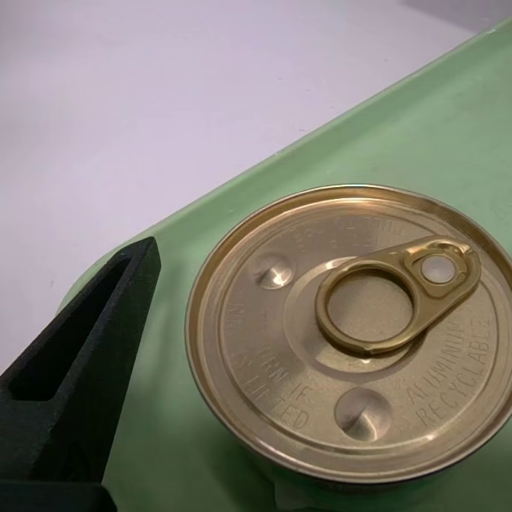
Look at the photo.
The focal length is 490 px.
the gold-lidded green food can located at (x=360, y=320) width: 5.9 cm
